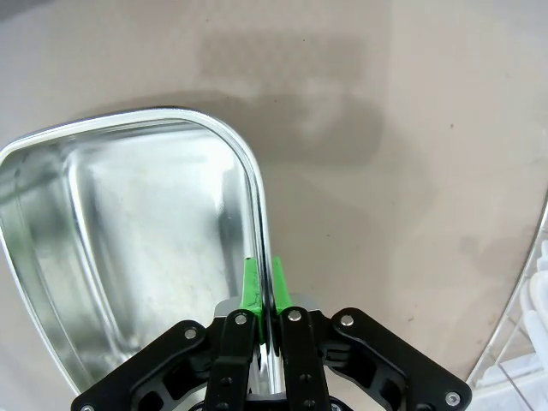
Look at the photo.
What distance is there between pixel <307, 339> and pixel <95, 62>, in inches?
6.5 inches.

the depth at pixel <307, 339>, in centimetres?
9.3 centimetres.

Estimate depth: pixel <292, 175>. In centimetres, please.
15.6 centimetres.

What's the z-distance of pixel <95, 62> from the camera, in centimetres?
13.5 centimetres.

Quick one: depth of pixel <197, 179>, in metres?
0.157 metres.

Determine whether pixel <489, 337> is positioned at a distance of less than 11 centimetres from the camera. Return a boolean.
False

